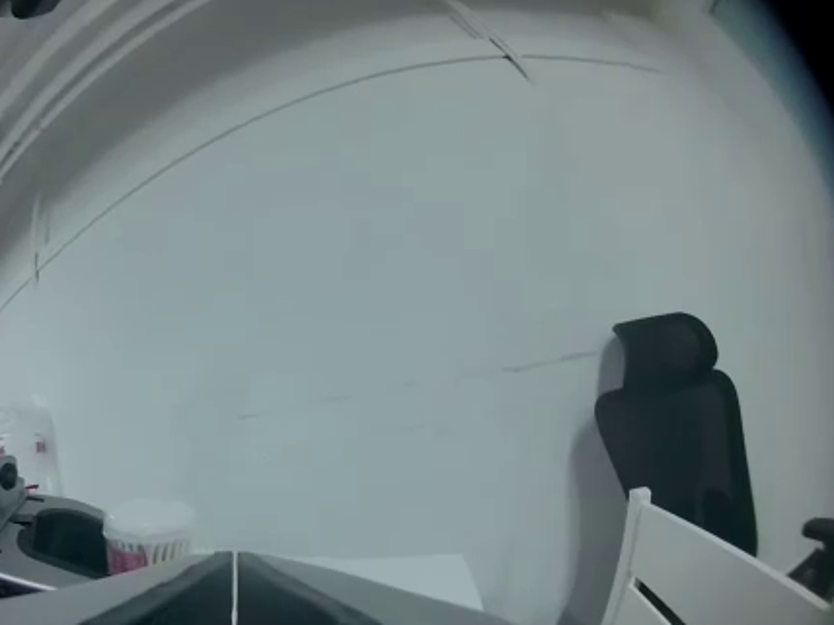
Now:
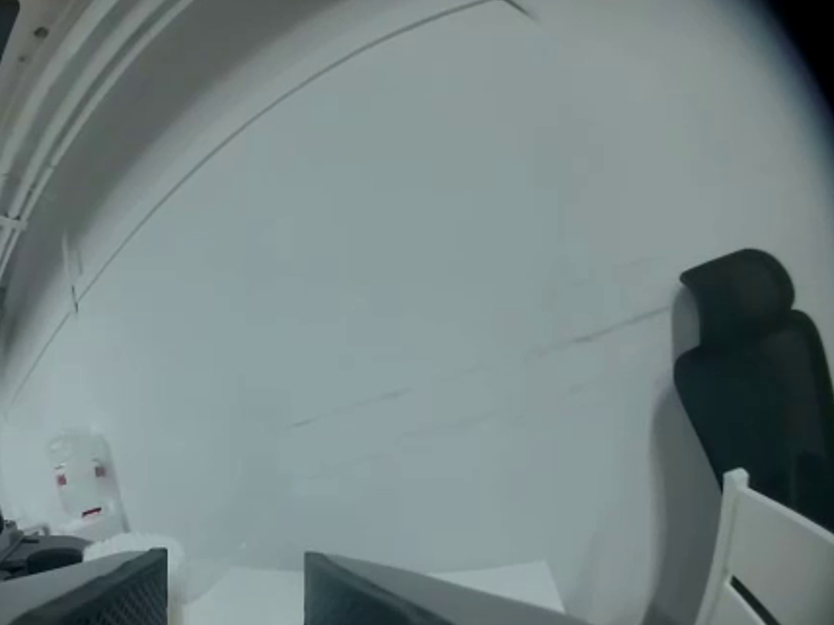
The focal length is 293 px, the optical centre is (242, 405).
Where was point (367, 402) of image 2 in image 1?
[310, 401]
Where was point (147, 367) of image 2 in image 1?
[102, 344]
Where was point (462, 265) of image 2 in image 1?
[412, 290]
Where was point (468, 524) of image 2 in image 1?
[392, 522]
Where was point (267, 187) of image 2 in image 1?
[248, 190]
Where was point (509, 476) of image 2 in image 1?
[432, 481]
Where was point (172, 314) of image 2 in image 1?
[135, 296]
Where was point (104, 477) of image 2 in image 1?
[44, 453]
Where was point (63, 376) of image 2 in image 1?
[12, 345]
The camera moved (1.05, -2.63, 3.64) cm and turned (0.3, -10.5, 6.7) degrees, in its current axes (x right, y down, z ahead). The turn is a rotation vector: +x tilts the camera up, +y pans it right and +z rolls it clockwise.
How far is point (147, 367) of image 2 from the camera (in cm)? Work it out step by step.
Match in image 1: (102, 344)
Lens distortion: too large to triangulate
Depth ≈ 117.8 cm
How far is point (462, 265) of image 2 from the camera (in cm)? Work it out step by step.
Match in image 1: (412, 290)
Lens distortion: too large to triangulate
Depth ≈ 53.2 cm
